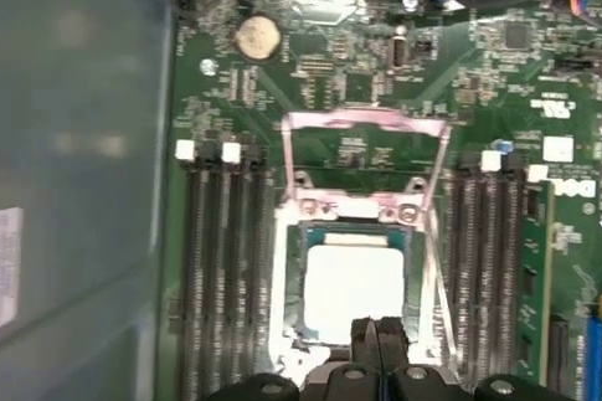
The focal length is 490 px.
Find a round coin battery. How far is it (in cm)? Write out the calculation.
Position in the image: (256, 37)
Edges: (245, 55), (271, 18)
Span in pixels = √((271 - 245)² + (55 - 18)²) = 45 px
Actual span ≈ 2.1 cm
Depth = focal length × actual span / span in pixels = 490 × 2.1 / 45 = 22.9 cm
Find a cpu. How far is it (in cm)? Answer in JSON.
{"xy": [351, 284], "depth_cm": 22.4}
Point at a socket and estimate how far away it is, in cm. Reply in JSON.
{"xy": [281, 292], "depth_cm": 22.9}
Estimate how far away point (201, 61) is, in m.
0.23
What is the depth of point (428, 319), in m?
0.23
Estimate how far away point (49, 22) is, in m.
0.14
